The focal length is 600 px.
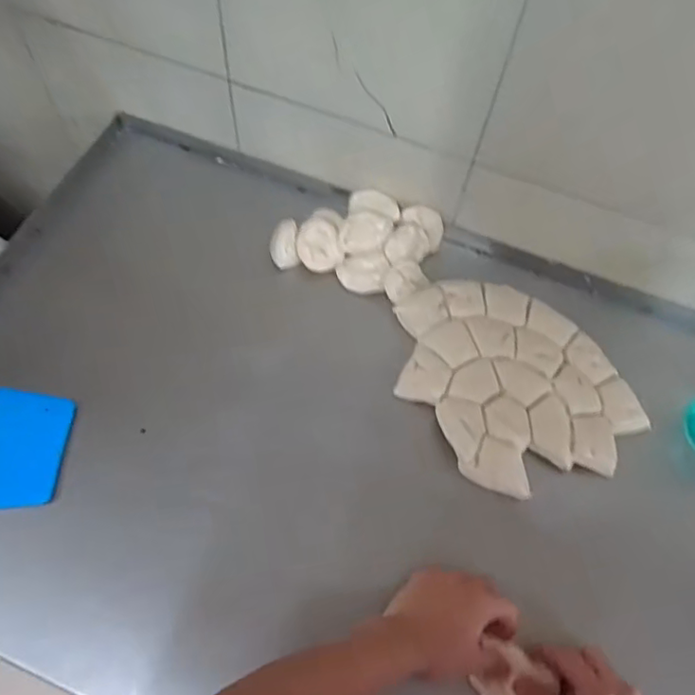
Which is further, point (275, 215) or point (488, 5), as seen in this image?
point (275, 215)

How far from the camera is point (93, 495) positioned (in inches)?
23.15

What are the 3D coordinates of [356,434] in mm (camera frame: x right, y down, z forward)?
(10, 93, 645)

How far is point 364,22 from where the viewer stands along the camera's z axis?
1.881 ft

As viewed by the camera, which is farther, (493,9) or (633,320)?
(633,320)

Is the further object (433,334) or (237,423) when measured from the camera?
(433,334)

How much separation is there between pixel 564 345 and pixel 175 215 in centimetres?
49.9

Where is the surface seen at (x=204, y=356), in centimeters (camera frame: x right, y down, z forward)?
(-15.1, 0.9, 63.0)

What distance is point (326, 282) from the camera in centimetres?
72.0

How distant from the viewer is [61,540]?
57.2cm

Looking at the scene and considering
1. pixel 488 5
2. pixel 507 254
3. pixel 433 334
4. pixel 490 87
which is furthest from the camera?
pixel 507 254

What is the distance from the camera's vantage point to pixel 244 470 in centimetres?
60.1

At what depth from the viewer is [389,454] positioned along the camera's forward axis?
646 millimetres

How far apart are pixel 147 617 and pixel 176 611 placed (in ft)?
0.09

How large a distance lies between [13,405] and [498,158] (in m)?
0.57

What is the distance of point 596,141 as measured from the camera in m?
0.57

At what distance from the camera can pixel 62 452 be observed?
2.003 ft

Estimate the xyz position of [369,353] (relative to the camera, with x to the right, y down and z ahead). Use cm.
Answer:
(2.5, 0.7, 67.1)

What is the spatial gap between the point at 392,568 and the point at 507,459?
161 mm

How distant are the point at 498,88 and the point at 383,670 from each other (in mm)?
518

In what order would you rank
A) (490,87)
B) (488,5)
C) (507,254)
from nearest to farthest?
(488,5)
(490,87)
(507,254)

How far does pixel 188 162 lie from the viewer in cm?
80.2

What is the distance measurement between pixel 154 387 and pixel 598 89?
0.51m
